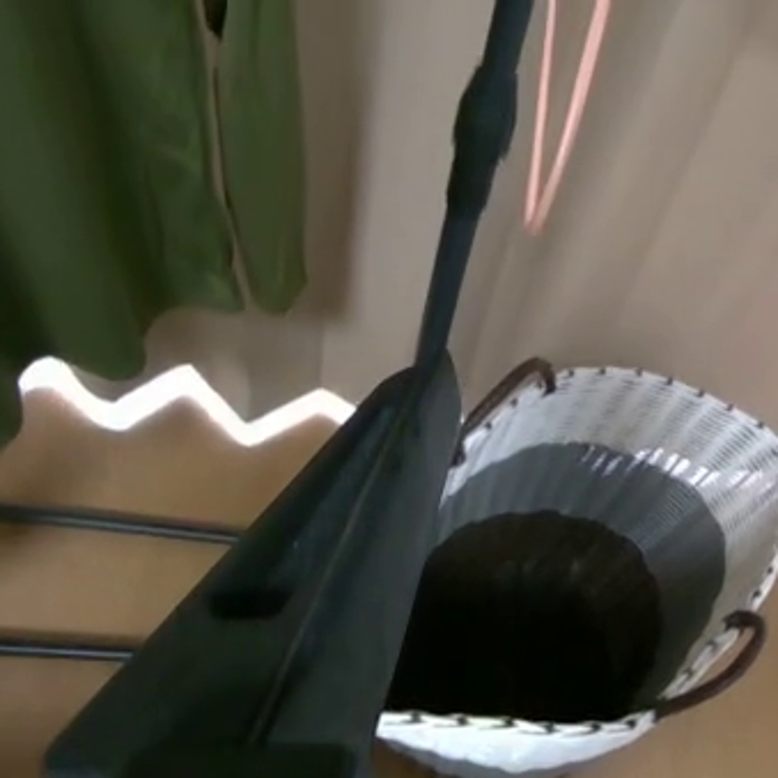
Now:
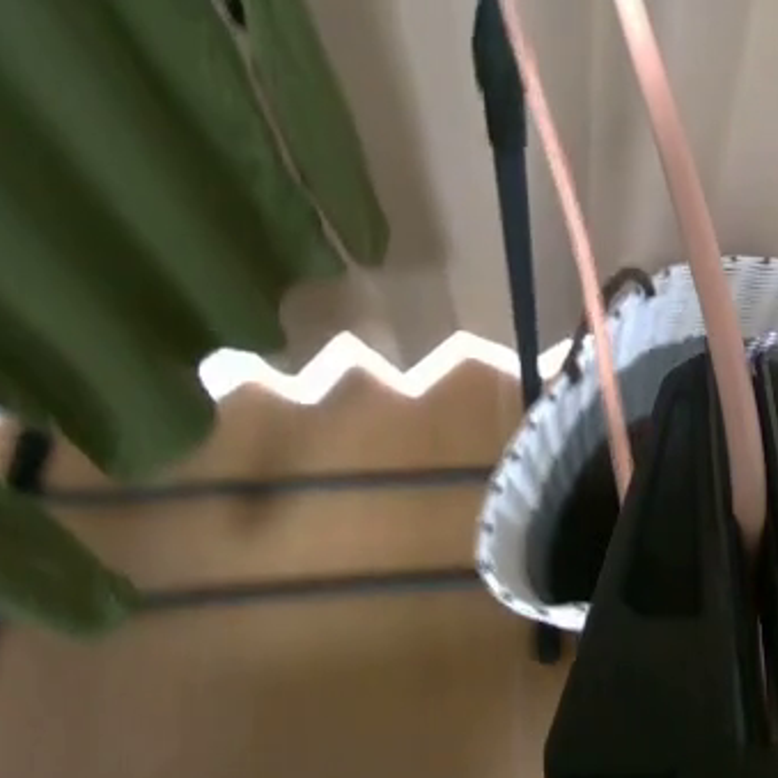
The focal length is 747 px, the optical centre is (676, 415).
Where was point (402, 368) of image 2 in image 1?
[246, 415]
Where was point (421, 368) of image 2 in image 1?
[269, 419]
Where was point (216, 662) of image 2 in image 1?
out of view
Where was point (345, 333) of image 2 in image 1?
[187, 366]
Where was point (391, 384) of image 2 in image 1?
[223, 427]
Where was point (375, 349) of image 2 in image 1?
[215, 389]
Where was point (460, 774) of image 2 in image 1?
out of view
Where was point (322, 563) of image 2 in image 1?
[79, 621]
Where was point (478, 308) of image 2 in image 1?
[346, 367]
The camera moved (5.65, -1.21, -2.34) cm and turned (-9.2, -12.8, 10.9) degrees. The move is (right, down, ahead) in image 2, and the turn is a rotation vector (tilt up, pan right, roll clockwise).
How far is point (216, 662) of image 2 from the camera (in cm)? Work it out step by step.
Match in image 1: out of view, so can't triangulate
Depth by eye ≈ 94.2 cm
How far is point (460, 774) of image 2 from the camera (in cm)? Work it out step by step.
Match in image 1: out of view, so can't triangulate
Depth by eye ≈ 93.8 cm
